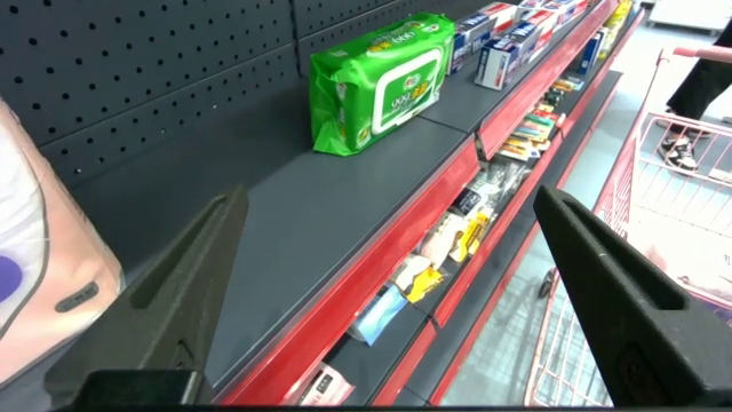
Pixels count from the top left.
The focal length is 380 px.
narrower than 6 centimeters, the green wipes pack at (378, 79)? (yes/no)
No

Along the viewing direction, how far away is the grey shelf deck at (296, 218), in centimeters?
36.5

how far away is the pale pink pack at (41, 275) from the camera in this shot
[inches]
9.6

